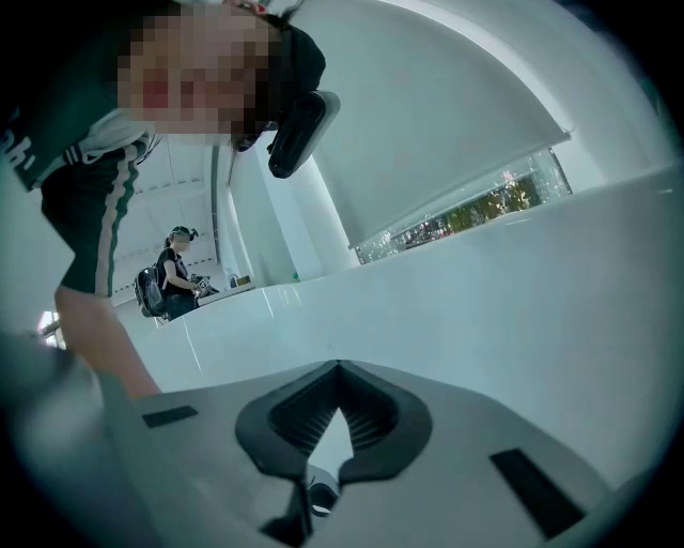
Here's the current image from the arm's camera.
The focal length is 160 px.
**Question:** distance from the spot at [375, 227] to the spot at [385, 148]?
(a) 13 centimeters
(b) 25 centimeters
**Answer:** (b)

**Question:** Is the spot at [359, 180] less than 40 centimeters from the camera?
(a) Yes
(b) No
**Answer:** (b)

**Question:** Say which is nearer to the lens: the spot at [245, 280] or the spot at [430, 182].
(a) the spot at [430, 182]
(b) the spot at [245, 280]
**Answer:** (a)

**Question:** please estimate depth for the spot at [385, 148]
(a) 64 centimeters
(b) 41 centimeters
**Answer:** (b)

